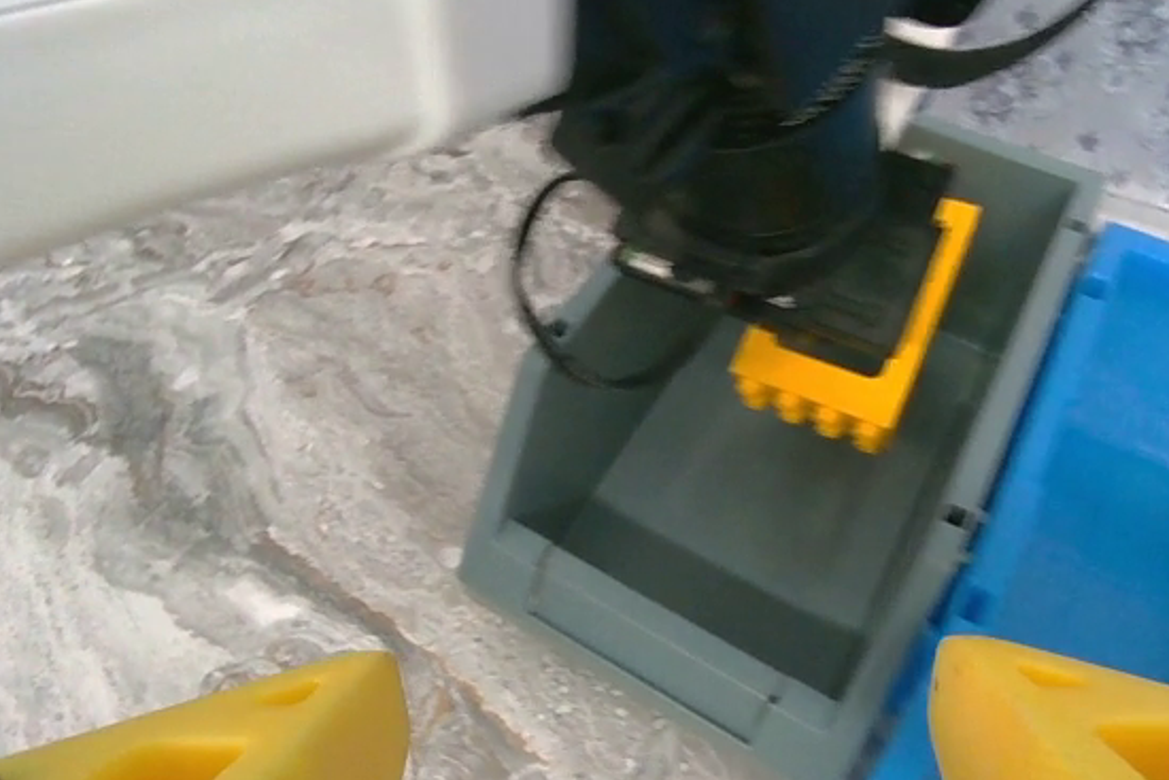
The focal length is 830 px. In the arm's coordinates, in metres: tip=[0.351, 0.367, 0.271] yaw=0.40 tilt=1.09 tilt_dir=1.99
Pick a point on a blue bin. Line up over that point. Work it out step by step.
Blue bin: at (1157, 543)
Going straight down, the gripper lands: below the image
Error right in the image ≈ 0.205 m
Error up in the image ≈ 0.125 m
Image right, in the arm's axes = (cos(yaw), sin(yaw)) = (cos(0.40), sin(0.40)) = (0.921, 0.389)
Image up, in the arm's axes = (-sin(yaw), cos(yaw)) = (-0.389, 0.921)
Move = error right × image right + error up × image up = 0.205 × (0.921, 0.389) + 0.125 × (-0.389, 0.921) = (0.140, 0.195) m
Goal = tip + move = (0.351, 0.367) + (0.140, 0.195) = (0.491, 0.562) m
Length of the move = √(0.140² + 0.195²) = 0.240 m
Lined up already (within 0.02 m)? 0.240 ≥ 0.02, so no
